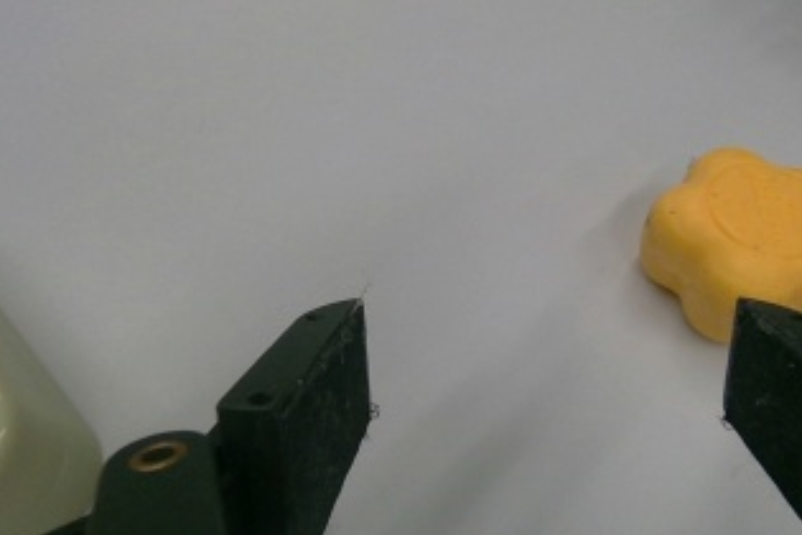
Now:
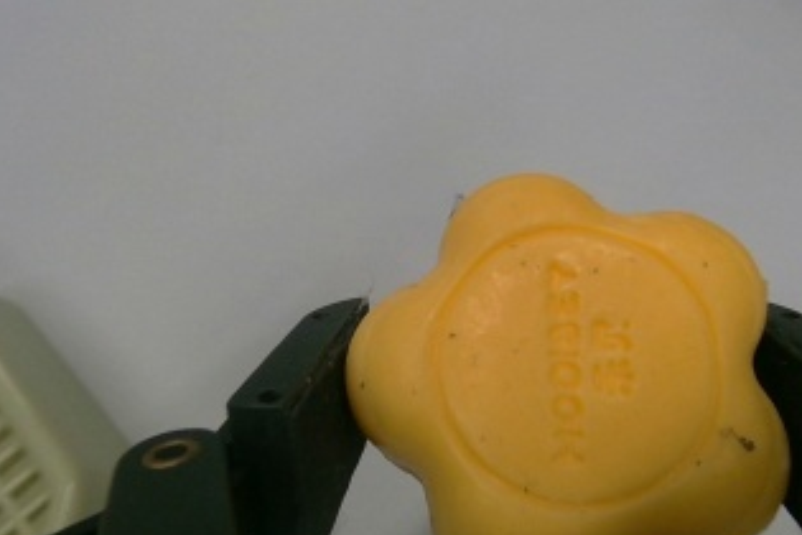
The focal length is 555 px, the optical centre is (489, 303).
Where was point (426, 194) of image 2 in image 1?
[411, 181]
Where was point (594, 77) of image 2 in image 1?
[573, 90]
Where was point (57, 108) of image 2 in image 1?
[46, 93]
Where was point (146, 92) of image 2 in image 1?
[139, 84]
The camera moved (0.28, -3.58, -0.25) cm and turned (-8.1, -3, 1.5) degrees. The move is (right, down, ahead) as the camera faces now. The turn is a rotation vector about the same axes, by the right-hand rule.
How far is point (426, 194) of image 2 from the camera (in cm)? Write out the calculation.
In image 1: (411, 181)
Lens distortion: small
Corrected for the turn = (411, 181) rotated by (8.1, 3, -1.5) degrees = (434, 98)
Disparity in y = 98 - 194 = -96 px
Pixels from centre = 98 - 303 = -205 px
Depth = (focal length * move down - pixels from centre * move ahead) / disparity = (555 * (-3.58) - (-205) * (-0.25)) / (-96) = (-1986.9 - 51.25) / (-96) = -2038.15 / (-96) = 21.2 cm
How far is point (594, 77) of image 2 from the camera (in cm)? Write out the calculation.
In image 1: (573, 90)
Lens distortion: small
Corrected for the turn = (573, 90) rotated by (8.1, 3, -1.5) degrees = (603, -11)
Disparity in y = -11 - 77 = -88 px
Pixels from centre = -11 - 303 = -314 px
Depth = (focal length * move down - pixels from centre * move ahead) / disparity = (555 * (-3.58) - (-314) * (-0.25)) / (-88) = (-1986.9 - 78.5) / (-88) = -2065.4 / (-88) = 23.5 cm
